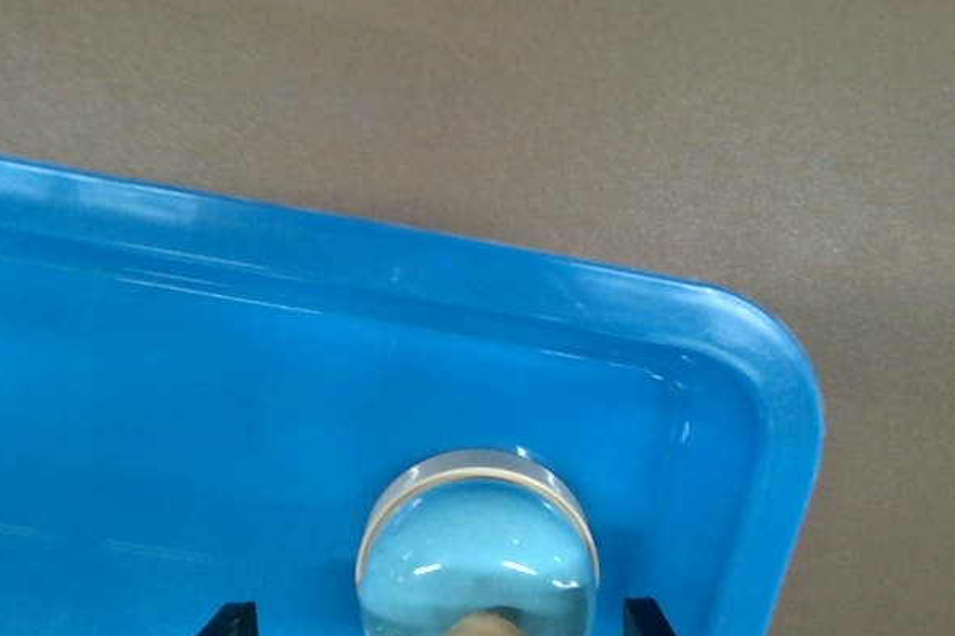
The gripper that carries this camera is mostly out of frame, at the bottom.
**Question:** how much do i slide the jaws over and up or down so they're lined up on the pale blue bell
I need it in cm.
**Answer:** 1.0 centimeters to the right, 1.9 centimeters up

